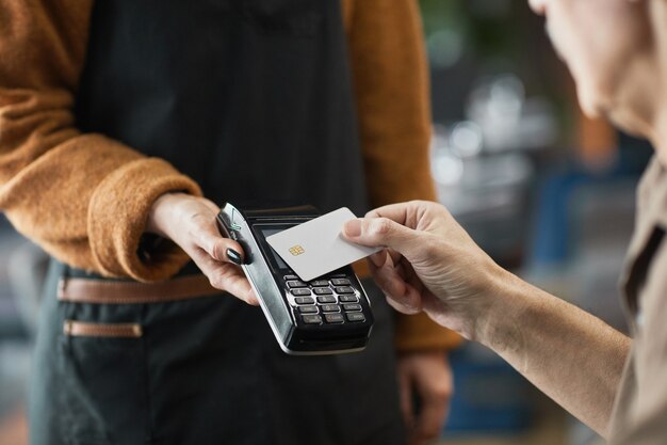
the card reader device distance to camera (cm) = 112
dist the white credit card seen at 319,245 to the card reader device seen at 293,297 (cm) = 7
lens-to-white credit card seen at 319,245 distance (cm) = 118
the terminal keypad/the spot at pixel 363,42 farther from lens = spot at pixel 363,42
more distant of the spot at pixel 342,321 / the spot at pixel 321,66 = spot at pixel 321,66
